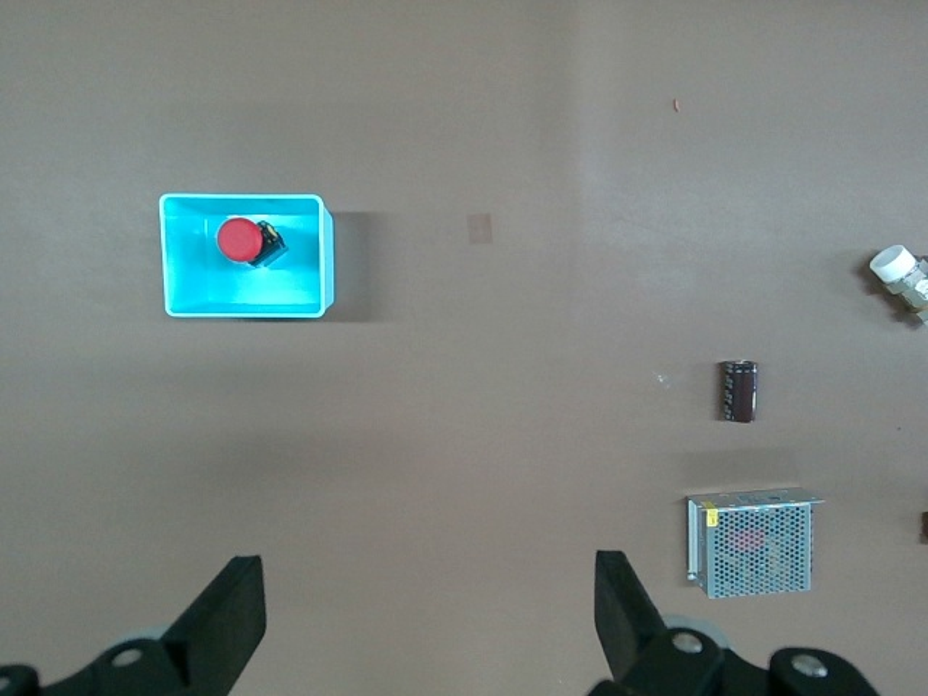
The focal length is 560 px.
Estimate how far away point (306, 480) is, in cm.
60.7
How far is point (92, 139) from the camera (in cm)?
55.5
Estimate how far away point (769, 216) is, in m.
0.57
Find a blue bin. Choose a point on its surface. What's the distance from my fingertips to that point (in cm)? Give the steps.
Where the fingertips would meet: at (433, 566), depth: about 16.4 cm
Blue bin: at (205, 283), depth: about 57.1 cm
Forward = object depth - fingertip depth = 57.1 - 16.4 = 40.7 cm
Right of the fingertips: about -25.8 cm
Down from the fingertips: about -13.4 cm
Distance = sqrt(forward^2 + right^2 + down^2) = sqrt(40.7^2 + (-25.8)^2 + (-13.4)^2) = 50.0 cm
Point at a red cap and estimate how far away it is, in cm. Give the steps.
Location: (239, 239)
Opposite edges: (218, 239), (261, 239)
Size in pixels = 261 - 218 = 43 px
Real size: about 4.0 cm
Depth = focal length * real size / size in pixels = 560 * 4.0 / 43 = 52.1 cm
